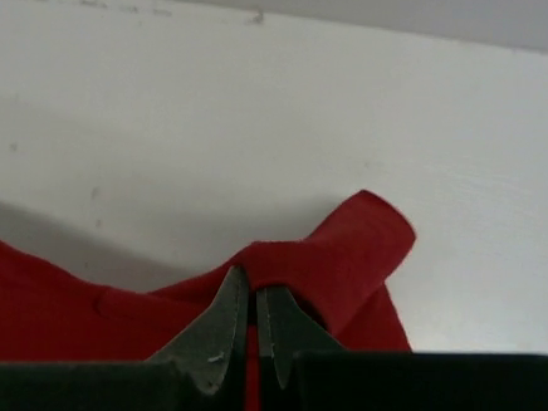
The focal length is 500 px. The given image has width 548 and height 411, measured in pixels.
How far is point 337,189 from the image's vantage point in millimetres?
383

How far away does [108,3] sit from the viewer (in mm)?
438

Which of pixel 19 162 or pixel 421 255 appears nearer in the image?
pixel 421 255

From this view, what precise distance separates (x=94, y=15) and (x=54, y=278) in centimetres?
23.8

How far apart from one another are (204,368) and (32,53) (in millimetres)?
447

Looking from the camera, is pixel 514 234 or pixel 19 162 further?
pixel 19 162

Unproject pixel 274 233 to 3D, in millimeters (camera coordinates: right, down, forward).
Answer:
(0, 21, 381)

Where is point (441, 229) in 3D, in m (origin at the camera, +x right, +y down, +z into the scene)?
(0.124, 0.018, 0.369)

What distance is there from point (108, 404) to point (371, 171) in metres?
0.363

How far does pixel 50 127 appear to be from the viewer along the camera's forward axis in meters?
0.419

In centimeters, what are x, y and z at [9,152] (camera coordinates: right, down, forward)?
(-23.0, -4.6, 41.9)

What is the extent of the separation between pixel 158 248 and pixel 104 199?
0.063 metres

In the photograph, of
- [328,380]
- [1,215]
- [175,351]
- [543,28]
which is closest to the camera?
[328,380]

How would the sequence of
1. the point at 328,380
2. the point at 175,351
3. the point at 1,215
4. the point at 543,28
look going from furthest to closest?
the point at 1,215
the point at 543,28
the point at 175,351
the point at 328,380

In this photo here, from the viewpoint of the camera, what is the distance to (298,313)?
105mm

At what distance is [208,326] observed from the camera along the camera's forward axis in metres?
0.097

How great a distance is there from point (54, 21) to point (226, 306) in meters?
0.426

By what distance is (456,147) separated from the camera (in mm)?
380

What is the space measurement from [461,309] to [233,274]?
26.9cm

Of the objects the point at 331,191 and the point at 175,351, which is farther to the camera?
the point at 331,191

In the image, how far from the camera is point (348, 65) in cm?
40.3

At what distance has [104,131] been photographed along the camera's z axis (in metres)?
0.413

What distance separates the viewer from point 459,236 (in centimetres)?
36.7
